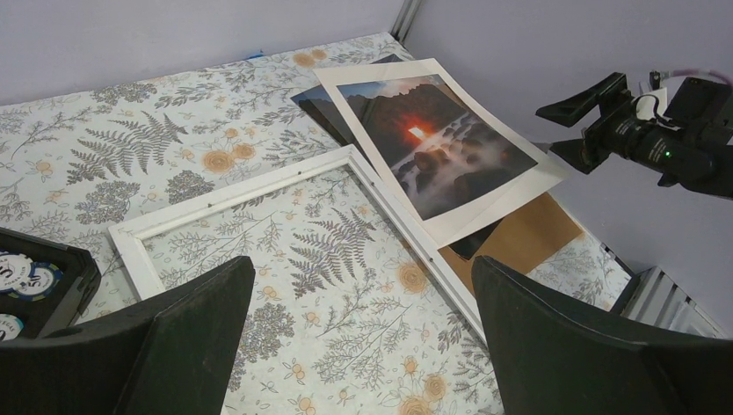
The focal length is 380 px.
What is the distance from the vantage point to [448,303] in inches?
20.37

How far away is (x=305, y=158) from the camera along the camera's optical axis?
57.8 centimetres

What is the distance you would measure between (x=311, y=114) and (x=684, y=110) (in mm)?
513

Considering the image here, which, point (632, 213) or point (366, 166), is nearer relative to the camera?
point (366, 166)

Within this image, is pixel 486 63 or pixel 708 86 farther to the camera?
pixel 486 63

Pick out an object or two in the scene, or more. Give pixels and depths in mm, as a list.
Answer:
- metal corner post (407, 15): 854 mm

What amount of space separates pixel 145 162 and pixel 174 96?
0.130 m

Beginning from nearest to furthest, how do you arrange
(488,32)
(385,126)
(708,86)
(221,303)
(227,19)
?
1. (221,303)
2. (708,86)
3. (227,19)
4. (385,126)
5. (488,32)

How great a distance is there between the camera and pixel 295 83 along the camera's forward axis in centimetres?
66.5

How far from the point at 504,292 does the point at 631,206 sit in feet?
2.422

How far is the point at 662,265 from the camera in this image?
27.60 inches

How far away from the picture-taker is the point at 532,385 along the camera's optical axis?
95 mm

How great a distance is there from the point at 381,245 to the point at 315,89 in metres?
0.317

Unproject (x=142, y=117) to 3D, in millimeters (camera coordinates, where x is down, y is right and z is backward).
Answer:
(-125, -312, -527)

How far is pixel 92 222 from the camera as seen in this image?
0.428 m

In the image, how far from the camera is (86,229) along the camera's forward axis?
42.1 centimetres

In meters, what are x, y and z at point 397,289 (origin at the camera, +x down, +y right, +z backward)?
(0.110, 0.042, -0.504)

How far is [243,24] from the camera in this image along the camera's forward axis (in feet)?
2.003
